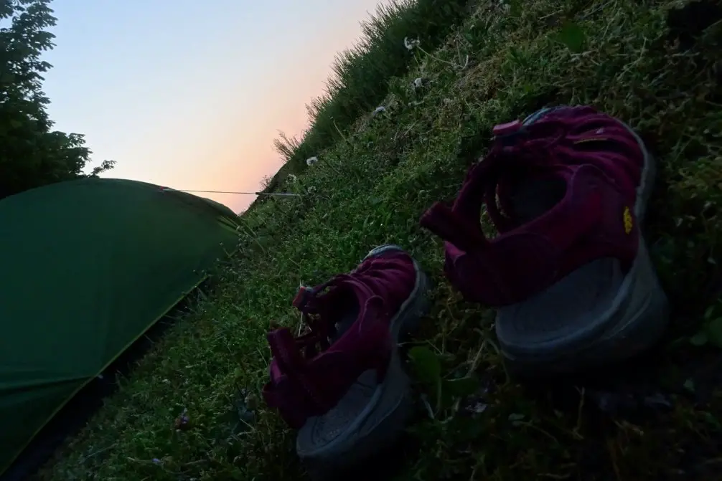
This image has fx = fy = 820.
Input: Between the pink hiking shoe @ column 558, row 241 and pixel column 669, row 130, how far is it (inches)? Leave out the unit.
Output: 9.3
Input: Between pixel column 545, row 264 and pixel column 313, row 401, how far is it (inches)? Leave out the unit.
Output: 8.4
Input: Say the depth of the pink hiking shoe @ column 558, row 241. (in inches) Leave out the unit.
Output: 20.5
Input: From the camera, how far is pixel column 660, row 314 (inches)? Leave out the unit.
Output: 21.1
